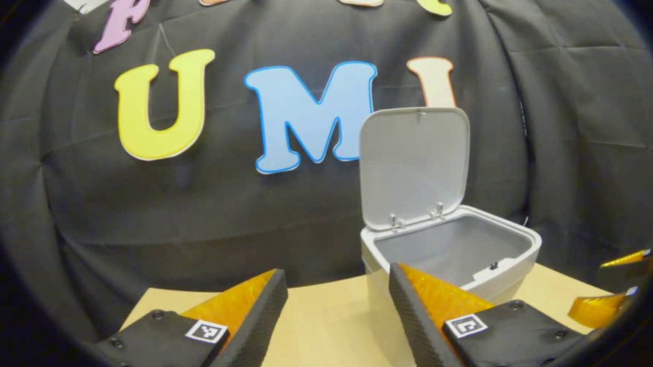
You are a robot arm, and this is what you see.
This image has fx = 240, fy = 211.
Pixel 339,114 — depth? Roughly is fine.
67 cm
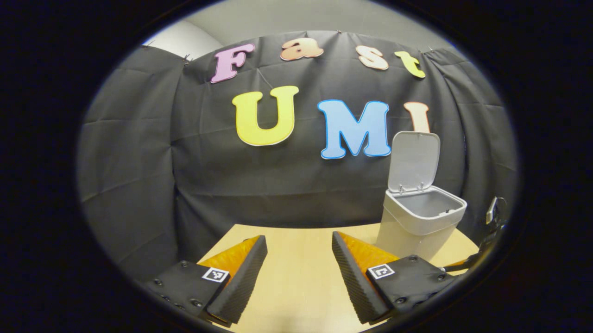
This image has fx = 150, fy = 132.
Pixel 169,156 — depth? Roughly is fine.
76 cm
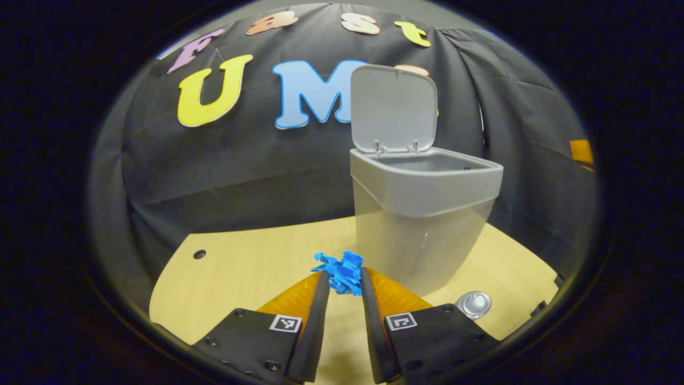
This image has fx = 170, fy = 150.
Pixel 436,313 — depth? Roughly is fine.
6 cm
